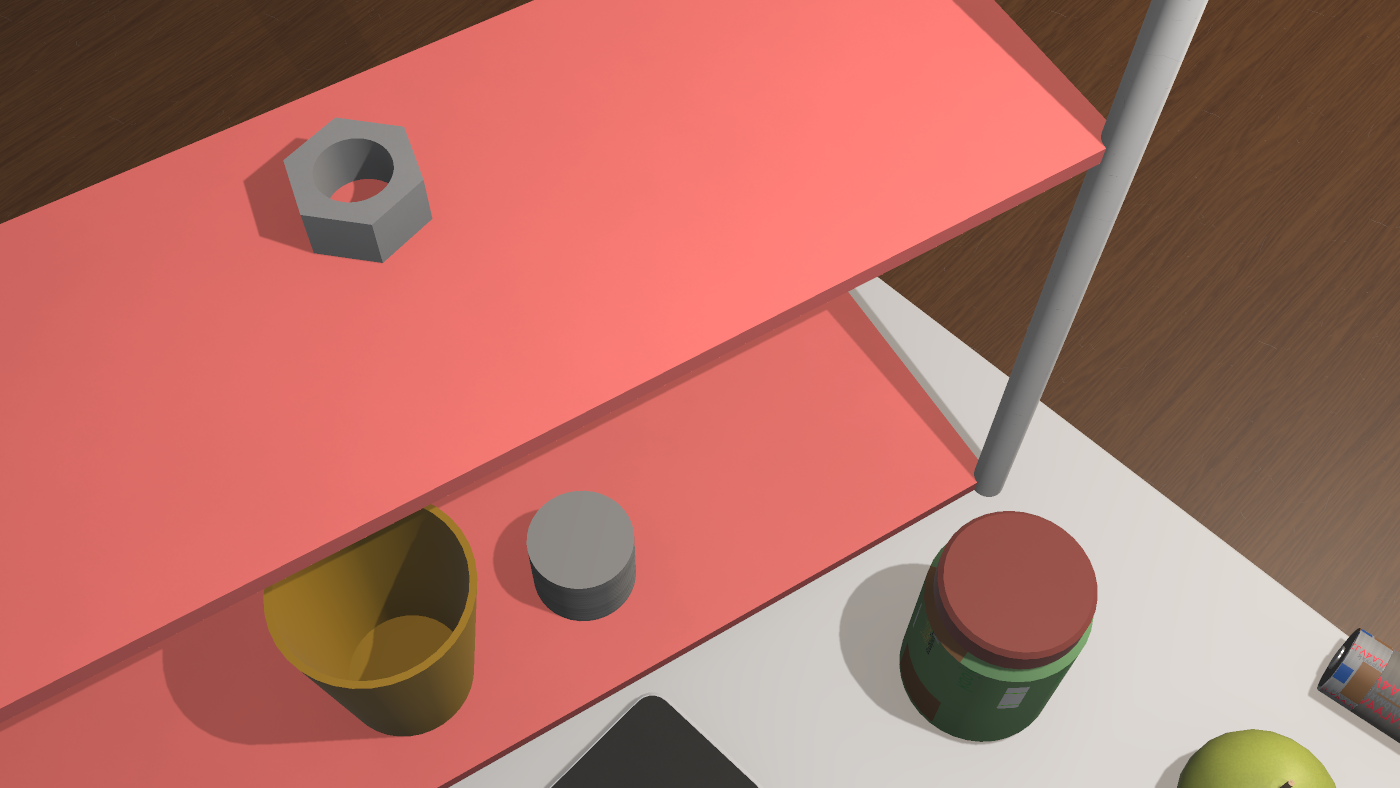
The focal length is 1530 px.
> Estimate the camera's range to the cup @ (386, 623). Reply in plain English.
It's roughly 67.5 cm from the lens.
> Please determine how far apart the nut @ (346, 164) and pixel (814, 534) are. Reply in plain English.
I get 30.7 cm.
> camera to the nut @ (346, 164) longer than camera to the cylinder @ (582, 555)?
no
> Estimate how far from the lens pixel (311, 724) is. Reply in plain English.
The camera is 65.6 cm from pixel (311, 724).
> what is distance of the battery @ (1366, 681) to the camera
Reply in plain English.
Depth: 64.9 cm.
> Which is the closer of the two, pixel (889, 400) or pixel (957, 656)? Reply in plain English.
It looks like pixel (957, 656) is nearer.
